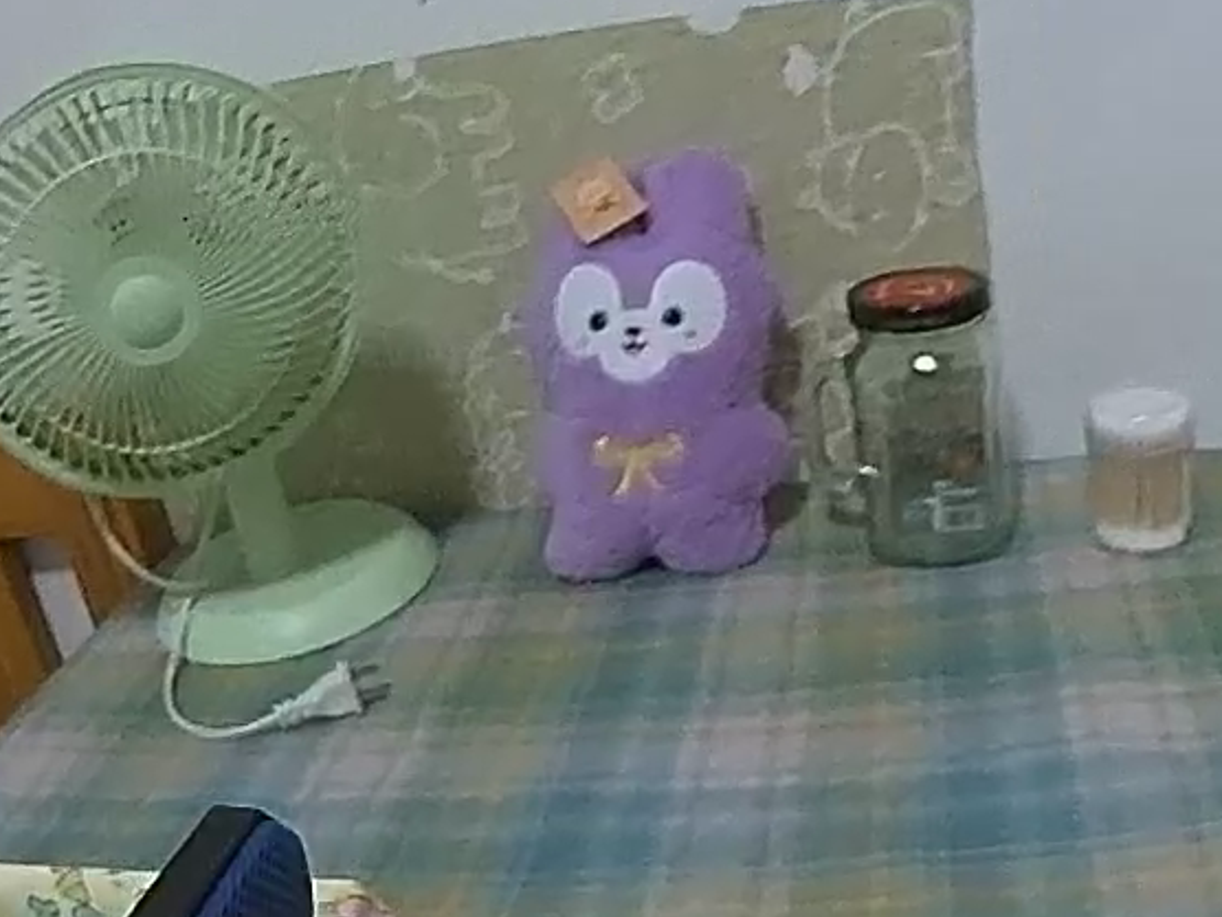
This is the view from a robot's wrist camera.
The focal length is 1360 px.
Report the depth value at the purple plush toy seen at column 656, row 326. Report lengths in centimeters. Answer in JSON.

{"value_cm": 70.1}

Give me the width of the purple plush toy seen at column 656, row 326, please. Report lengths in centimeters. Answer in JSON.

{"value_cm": 12.4}

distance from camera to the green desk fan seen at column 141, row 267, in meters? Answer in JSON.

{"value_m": 0.568}

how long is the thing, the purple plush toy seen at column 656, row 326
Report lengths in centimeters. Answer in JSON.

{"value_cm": 21.9}

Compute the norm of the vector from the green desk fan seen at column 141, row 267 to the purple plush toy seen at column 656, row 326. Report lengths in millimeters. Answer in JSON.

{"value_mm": 265}

